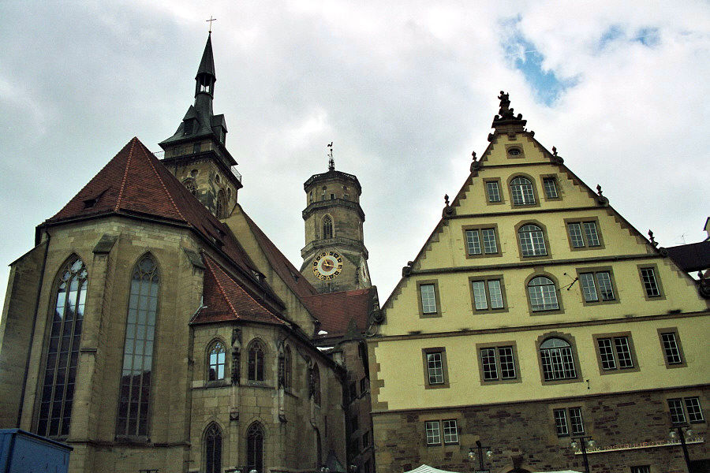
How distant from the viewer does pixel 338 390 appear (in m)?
35.0

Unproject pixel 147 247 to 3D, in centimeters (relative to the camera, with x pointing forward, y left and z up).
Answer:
(2720, 900, -46)

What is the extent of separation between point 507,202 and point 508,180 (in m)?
1.03

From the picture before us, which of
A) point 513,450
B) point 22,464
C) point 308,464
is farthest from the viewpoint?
point 308,464

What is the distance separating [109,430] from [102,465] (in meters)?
1.26

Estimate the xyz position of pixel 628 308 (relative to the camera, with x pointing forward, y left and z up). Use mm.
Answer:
(23609, -10312, -2723)

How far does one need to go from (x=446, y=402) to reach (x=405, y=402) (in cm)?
146

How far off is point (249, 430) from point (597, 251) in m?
15.4

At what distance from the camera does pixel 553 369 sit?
74.9ft

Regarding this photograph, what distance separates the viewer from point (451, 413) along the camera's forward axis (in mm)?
22062

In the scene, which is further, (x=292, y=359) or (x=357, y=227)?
(x=357, y=227)

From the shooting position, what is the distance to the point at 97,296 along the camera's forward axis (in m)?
24.8

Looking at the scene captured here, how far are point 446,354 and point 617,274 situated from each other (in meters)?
7.49

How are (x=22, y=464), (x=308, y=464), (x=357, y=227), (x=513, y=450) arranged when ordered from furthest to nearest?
(x=357, y=227)
(x=308, y=464)
(x=513, y=450)
(x=22, y=464)

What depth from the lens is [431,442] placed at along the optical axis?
21.8m

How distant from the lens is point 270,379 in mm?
25859

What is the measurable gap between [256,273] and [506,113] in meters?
18.9

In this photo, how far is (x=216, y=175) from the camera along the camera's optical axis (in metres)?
48.1

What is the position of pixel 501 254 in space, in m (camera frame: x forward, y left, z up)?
(24.58, -5.75, -0.70)

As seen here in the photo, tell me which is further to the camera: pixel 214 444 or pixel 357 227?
pixel 357 227

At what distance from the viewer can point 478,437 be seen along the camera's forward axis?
71.2ft

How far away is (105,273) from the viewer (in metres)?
25.3

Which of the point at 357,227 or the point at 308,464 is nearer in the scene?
the point at 308,464
